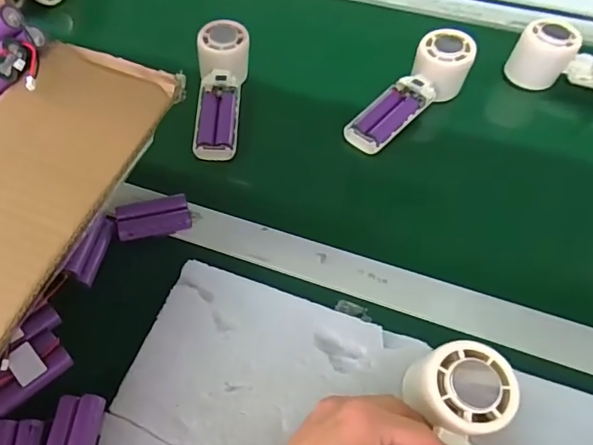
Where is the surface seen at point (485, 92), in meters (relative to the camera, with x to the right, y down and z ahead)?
(0.220, -0.154, 0.653)

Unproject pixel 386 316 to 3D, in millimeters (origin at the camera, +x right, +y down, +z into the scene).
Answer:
(71, 78, 423)

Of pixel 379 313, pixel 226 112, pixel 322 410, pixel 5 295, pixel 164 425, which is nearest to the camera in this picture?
pixel 5 295

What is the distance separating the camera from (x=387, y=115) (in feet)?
1.774

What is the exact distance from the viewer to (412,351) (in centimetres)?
39.2

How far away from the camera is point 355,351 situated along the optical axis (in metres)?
0.394

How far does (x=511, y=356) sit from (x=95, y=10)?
2.152ft

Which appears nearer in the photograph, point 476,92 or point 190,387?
point 190,387

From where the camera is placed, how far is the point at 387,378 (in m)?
0.381

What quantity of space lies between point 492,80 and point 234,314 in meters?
0.442

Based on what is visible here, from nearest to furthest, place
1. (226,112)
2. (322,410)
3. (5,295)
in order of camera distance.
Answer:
(5,295), (322,410), (226,112)

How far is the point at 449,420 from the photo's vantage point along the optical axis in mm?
320

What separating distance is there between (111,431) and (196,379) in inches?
2.77

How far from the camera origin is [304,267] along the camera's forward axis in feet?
1.449

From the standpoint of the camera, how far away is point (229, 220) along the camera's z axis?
1.513 feet

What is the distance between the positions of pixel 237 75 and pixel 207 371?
33.7cm

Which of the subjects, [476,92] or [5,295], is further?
[476,92]

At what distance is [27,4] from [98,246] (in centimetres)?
43.3

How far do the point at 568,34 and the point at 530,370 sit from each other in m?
0.374

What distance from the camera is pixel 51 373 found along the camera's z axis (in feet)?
1.133

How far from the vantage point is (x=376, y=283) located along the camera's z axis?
1.452ft

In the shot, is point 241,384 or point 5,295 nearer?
point 5,295

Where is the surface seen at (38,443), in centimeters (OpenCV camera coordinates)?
(-17.8, 15.4, 31.4)
